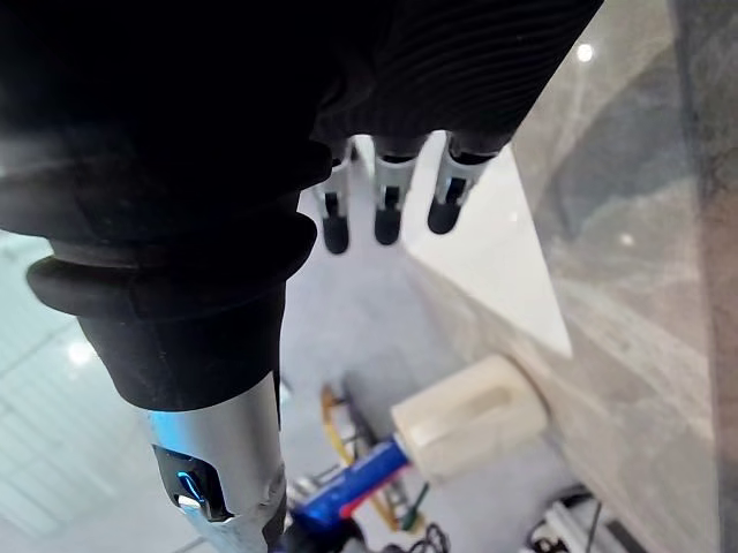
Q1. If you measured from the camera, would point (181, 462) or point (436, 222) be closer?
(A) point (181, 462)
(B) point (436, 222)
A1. (A) point (181, 462)

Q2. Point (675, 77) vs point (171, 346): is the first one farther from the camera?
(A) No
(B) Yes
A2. (B) Yes

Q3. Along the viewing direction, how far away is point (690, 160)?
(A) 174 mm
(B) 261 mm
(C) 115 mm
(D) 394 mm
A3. (C) 115 mm

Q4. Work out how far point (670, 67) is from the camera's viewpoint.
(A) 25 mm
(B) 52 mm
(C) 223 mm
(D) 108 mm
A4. (D) 108 mm

